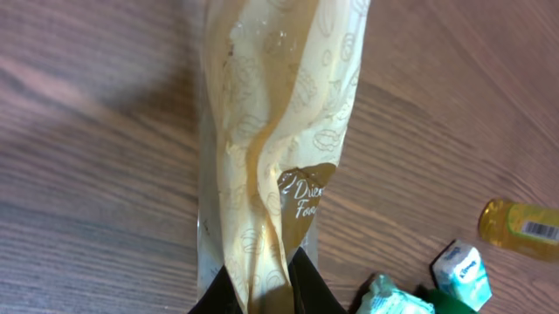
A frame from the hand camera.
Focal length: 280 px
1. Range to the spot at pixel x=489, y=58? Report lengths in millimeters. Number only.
340
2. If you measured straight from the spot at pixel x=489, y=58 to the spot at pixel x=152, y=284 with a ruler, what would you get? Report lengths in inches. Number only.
16.8
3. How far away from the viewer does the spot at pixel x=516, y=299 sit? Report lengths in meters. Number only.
0.404
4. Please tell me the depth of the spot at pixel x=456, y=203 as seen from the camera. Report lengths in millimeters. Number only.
329
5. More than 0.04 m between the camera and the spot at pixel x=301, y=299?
yes
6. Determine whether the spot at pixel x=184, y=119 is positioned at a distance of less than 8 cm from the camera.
no
